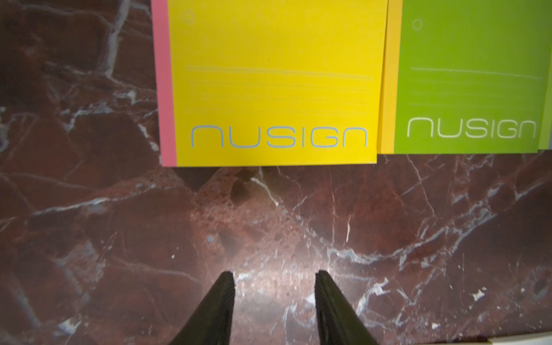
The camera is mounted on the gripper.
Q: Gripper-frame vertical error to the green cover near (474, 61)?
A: Move the gripper 0.092 m up.
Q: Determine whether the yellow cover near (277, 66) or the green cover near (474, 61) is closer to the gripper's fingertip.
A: The yellow cover is the nearer one.
